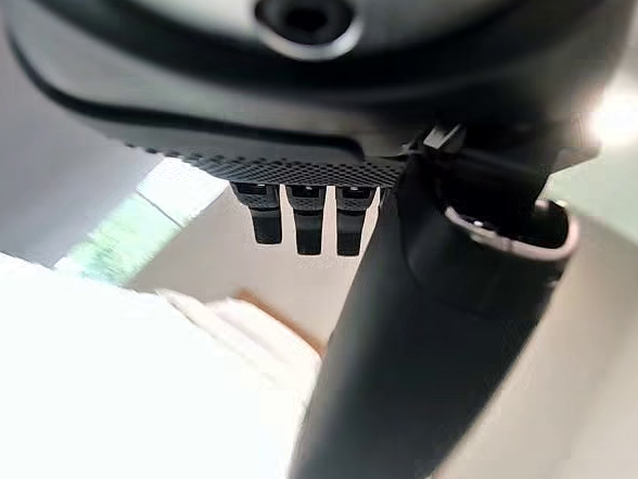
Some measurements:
Relative to the camera, the spot at pixel x=403, y=290 sits at a depth of 0.062 meters.
From where the picture was taken, the spot at pixel x=360, y=299 is about 0.071 meters away.
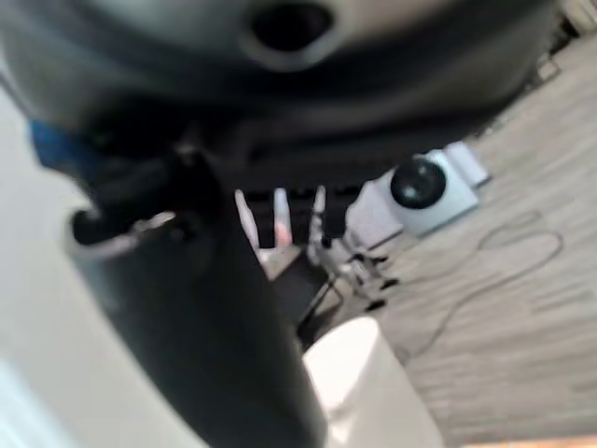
Relative to the camera, the spot at pixel x=21, y=167 sits at a depth of 0.239 meters.
From where the picture was taken, the spot at pixel x=168, y=161 is about 0.061 meters away.
